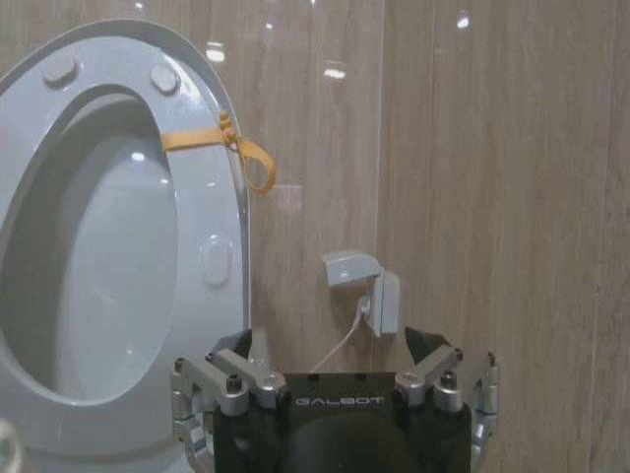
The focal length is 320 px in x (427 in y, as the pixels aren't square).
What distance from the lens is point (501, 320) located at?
0.42 meters

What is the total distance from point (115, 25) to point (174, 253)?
0.29 m

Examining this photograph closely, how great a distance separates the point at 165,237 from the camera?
1.501ft

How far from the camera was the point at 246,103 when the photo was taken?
0.76 metres

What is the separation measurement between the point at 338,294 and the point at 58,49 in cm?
60.7

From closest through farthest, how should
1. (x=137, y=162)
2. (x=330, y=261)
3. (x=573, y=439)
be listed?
(x=573, y=439), (x=137, y=162), (x=330, y=261)

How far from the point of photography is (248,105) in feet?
2.49

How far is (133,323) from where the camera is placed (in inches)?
17.31

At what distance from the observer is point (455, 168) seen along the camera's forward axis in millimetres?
546

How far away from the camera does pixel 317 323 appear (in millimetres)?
759

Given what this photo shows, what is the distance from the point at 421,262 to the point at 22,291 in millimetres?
631

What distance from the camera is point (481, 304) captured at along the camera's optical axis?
0.47 metres

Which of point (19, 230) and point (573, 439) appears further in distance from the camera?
point (19, 230)

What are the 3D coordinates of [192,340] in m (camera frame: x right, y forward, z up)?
(-0.146, 0.368, -0.087)

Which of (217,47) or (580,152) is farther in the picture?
(217,47)

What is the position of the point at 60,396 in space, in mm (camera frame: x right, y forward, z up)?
(-298, 362, -135)

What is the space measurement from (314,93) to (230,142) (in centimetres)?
41.9

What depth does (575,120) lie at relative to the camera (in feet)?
1.07

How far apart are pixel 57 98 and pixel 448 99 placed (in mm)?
607

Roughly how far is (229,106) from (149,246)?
7.52 inches

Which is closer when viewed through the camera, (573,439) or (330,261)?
(573,439)

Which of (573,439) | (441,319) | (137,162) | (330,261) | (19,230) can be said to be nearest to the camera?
(573,439)

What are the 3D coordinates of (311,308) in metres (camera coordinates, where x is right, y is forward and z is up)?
(-0.014, 0.759, -0.121)
